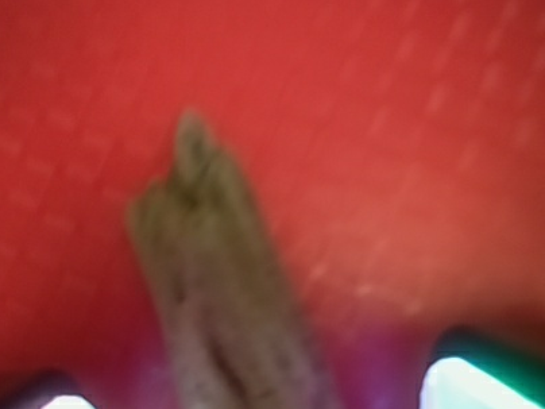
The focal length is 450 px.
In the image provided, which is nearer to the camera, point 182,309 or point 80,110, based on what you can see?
point 182,309

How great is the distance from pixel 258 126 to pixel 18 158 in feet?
0.146

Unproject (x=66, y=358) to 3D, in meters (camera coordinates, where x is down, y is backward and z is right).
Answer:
(0.026, -0.072, -0.035)

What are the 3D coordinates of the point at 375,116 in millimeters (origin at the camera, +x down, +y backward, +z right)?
(-16, -81, 18)

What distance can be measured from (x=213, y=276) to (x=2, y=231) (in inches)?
1.74

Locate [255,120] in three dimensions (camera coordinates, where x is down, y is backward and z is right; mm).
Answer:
(-15, -81, -3)

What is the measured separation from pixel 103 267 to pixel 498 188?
0.070 m

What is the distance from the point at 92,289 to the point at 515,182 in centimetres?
7.6

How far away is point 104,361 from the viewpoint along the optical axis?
7.2 centimetres

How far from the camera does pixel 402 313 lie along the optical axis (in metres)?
0.073

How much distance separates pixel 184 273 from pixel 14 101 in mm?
51

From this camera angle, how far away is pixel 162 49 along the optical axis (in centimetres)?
8.5

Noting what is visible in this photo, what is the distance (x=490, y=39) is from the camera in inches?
3.31

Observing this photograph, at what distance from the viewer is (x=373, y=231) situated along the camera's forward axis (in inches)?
3.00

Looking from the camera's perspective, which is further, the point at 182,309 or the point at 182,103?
the point at 182,103

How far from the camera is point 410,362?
7.1 centimetres

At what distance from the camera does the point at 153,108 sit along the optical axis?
0.082 m

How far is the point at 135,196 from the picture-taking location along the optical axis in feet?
0.256

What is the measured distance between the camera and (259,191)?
7.8 centimetres

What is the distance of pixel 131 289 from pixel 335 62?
5.4 cm
